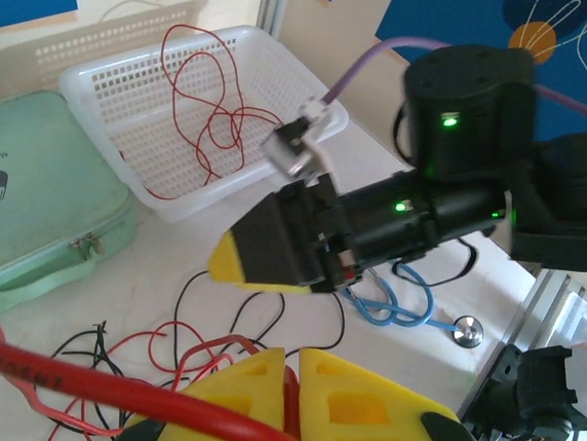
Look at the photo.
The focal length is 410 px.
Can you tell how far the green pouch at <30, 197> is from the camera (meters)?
0.439 m
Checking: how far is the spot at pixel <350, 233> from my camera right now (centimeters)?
24.5 cm
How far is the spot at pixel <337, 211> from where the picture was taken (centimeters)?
24.7 cm
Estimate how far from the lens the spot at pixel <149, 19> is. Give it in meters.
0.661 m
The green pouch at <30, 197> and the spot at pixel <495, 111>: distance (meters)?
0.459 m
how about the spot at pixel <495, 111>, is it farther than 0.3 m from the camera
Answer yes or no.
no
